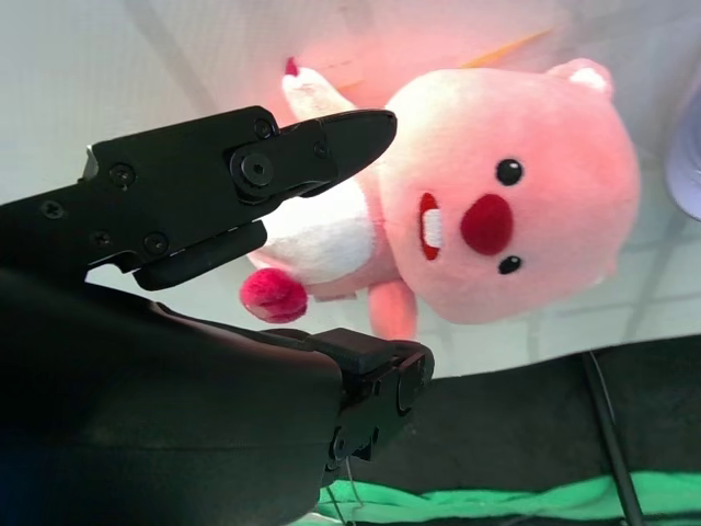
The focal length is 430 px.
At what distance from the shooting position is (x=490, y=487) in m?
0.74

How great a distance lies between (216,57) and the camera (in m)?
0.20

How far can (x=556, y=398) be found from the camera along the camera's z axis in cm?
77.0

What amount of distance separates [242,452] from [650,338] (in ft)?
1.60

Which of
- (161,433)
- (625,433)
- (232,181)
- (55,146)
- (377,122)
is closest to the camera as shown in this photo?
(161,433)

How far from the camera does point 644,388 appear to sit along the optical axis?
0.73 m

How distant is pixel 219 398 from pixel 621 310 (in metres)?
0.42

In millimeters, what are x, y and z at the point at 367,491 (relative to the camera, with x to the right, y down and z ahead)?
(25, 411, 783)

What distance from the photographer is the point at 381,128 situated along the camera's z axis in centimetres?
11.2

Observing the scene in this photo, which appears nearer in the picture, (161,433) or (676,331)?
(161,433)

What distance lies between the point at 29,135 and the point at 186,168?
220 mm

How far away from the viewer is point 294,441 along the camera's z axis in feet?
0.27

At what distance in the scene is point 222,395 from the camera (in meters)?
0.07

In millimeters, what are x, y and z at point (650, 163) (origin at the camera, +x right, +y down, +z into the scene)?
(177, -61, 255)

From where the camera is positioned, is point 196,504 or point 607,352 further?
point 607,352

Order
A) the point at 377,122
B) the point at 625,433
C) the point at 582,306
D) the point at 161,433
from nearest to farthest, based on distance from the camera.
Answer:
the point at 161,433 < the point at 377,122 < the point at 582,306 < the point at 625,433

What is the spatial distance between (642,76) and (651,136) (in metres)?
0.04

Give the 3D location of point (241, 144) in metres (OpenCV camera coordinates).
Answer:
(-0.022, -0.024, 0.084)

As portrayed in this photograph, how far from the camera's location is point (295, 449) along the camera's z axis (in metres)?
0.08

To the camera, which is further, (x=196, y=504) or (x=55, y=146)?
(x=55, y=146)

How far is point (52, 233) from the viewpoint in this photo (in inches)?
2.41

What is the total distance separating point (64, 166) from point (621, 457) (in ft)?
2.72

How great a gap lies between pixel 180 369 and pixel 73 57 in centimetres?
20.5
